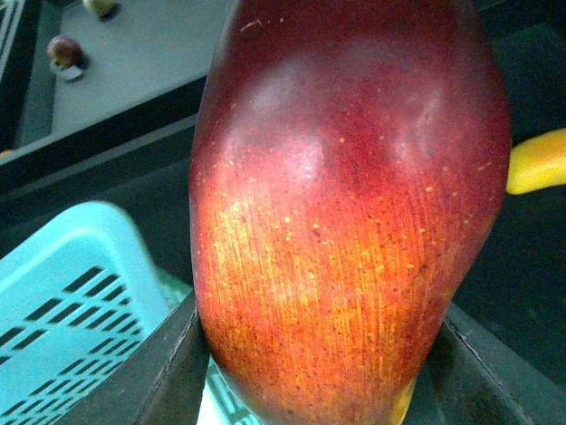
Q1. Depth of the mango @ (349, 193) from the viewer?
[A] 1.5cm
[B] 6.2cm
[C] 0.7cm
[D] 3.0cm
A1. B

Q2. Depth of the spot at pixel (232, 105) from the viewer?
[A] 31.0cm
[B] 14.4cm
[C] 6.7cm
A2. C

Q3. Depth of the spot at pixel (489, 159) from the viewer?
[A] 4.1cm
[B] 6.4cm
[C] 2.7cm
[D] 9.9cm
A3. B

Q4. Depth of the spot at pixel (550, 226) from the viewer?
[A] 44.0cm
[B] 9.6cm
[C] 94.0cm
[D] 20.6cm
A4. A

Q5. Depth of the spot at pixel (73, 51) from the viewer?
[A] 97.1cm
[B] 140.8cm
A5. A

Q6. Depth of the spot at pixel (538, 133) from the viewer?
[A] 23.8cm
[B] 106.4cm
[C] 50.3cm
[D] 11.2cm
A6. C

